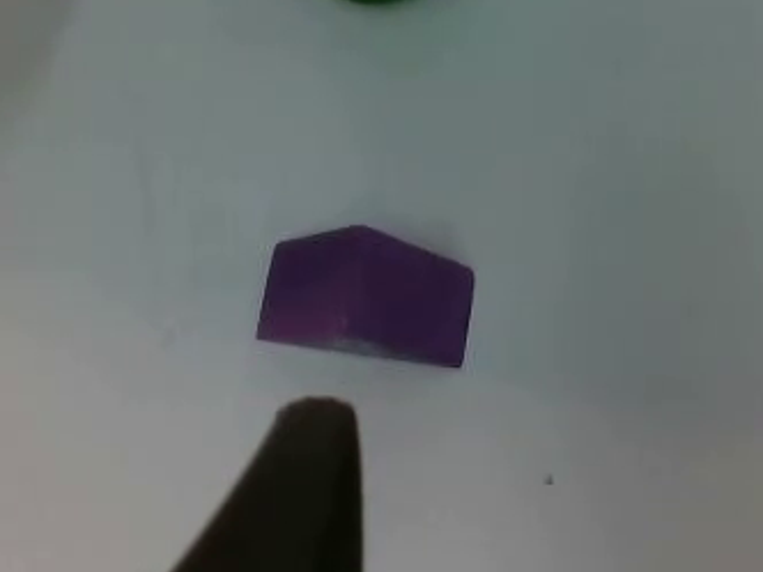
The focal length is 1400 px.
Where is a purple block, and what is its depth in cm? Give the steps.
Position in the image: (355, 288)
Endpoints: (270, 277), (470, 305)
Size in pixels = √((470 − 270)² + (305 − 277)²) = 202 px
Real size ≈ 5.7 cm
Depth = focal length × real size ÷ size in pixels = 1400 × 5.7 ÷ 202 = 39.5 cm
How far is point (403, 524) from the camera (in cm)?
37.2
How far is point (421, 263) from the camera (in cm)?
38.2
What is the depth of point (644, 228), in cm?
40.0
